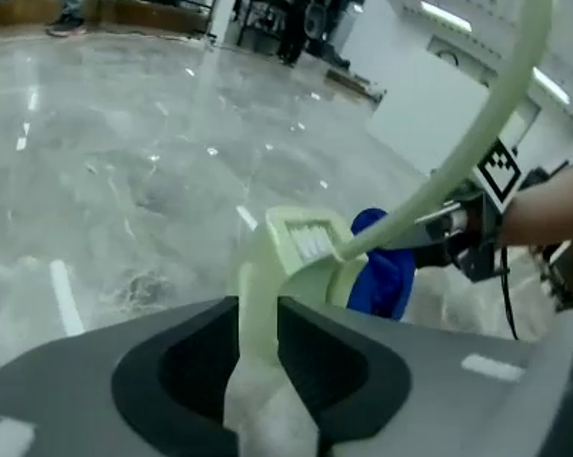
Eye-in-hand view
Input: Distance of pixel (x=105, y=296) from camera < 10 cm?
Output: no
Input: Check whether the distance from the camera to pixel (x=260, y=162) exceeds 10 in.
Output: yes
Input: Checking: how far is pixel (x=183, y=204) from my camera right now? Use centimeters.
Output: 27.6
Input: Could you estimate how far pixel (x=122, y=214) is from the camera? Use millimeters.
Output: 220
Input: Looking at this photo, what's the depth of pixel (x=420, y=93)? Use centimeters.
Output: 92.8
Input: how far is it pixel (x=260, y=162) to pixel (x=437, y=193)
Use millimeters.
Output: 387
